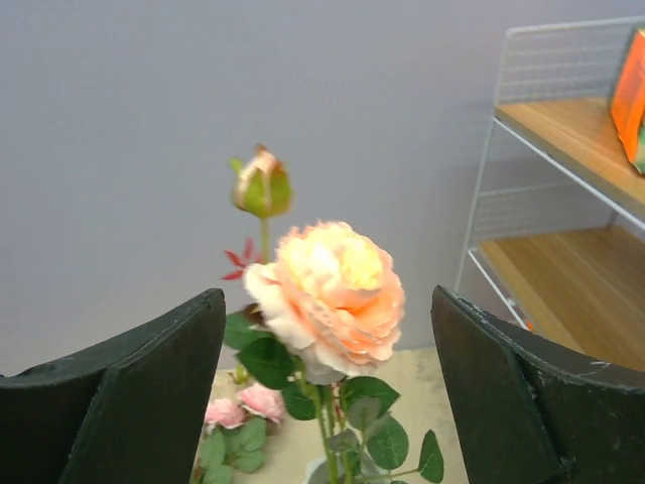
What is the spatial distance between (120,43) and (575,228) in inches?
21.92

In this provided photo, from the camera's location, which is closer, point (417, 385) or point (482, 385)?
point (482, 385)

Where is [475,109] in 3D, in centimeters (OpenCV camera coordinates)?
(16.0, -15.4, 43.7)

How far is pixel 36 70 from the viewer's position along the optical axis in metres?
0.38

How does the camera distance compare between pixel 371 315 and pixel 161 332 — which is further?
pixel 371 315

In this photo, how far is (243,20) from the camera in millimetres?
368

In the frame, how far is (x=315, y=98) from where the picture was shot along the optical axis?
0.42 m

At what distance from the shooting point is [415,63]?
40.2 centimetres

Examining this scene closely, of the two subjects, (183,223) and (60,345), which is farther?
(60,345)

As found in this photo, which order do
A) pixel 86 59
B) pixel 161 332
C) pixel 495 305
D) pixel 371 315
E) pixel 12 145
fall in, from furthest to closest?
pixel 495 305, pixel 12 145, pixel 86 59, pixel 371 315, pixel 161 332

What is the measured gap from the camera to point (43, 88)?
39.1 centimetres

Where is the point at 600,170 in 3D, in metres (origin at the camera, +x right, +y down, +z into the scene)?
(0.187, -0.054, 0.272)

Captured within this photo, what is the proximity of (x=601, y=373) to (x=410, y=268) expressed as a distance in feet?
1.65

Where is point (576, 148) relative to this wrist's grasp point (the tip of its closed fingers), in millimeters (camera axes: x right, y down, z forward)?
(191, -94, 152)

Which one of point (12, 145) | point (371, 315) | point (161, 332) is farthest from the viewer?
point (12, 145)

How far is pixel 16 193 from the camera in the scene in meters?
0.46

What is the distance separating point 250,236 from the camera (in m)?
0.51

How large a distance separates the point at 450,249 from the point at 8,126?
540 mm

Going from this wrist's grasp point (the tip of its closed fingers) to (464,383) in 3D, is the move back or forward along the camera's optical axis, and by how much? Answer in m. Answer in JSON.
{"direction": "back", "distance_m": 0.038}

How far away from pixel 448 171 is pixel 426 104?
3.57 inches

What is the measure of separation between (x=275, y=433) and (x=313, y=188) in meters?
0.35

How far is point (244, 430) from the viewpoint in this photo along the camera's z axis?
0.53 meters

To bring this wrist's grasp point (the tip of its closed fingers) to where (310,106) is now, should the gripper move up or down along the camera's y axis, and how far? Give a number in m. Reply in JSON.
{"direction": "up", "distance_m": 0.169}

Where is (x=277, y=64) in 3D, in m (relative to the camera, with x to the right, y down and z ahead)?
(-0.053, -0.183, 0.393)

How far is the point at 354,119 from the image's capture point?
0.43 m

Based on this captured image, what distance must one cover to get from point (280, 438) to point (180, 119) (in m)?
0.44

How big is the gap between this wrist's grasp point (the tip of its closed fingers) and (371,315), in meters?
0.03
